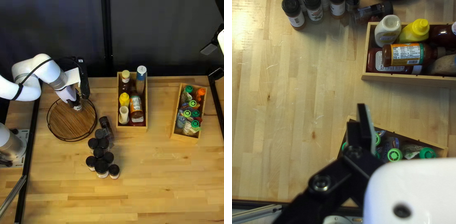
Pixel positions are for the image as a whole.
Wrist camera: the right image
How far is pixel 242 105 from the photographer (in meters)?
0.638

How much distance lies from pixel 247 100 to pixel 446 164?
641mm

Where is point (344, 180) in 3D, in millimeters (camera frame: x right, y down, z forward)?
(0, 34, 108)

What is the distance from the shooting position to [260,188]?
628mm

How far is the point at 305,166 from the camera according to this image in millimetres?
632

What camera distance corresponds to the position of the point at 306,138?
635 mm

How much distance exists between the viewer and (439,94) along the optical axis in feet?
2.107

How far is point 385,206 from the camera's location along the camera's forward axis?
75 millimetres

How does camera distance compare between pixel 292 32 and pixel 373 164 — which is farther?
pixel 292 32

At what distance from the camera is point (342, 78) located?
64.3 centimetres

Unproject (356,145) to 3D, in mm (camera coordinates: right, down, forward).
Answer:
(7, 19, 121)

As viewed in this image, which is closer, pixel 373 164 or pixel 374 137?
pixel 373 164

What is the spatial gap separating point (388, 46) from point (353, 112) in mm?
210

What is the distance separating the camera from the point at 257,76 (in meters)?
0.642

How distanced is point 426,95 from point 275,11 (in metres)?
0.518

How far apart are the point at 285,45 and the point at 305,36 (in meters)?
0.066

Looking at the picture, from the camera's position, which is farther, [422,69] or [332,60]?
[332,60]

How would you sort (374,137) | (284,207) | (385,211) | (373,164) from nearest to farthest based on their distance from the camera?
(385,211) → (373,164) → (374,137) → (284,207)

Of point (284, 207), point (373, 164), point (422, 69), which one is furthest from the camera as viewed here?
point (284, 207)

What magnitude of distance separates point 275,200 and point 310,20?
538mm

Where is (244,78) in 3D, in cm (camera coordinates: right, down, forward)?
(-29.6, -10.0, 64.1)

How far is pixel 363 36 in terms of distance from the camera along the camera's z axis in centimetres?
64.9

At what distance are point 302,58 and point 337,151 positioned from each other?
293 mm
